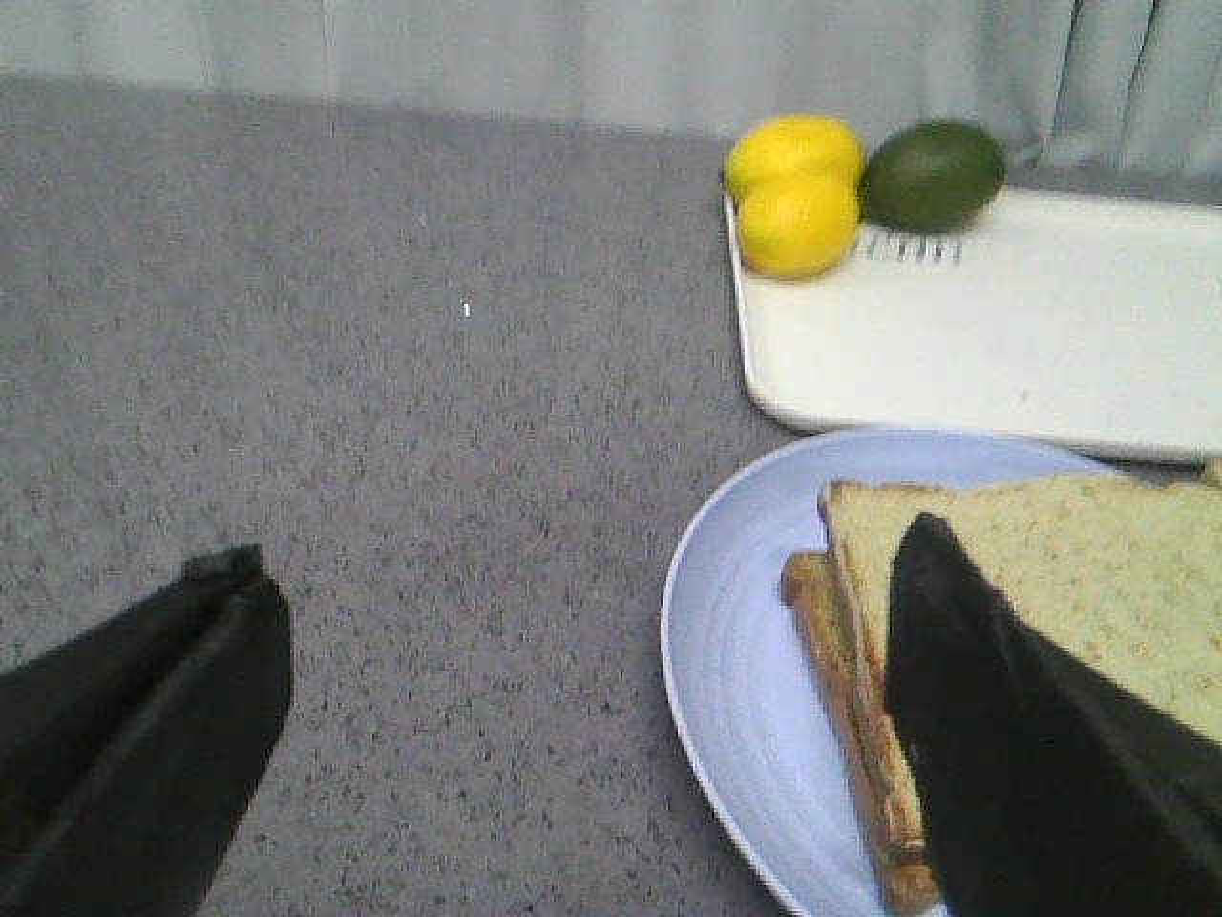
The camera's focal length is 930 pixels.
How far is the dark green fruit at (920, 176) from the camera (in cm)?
52.7
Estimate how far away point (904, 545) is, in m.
0.105
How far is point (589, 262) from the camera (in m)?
0.520
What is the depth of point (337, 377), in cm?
42.1
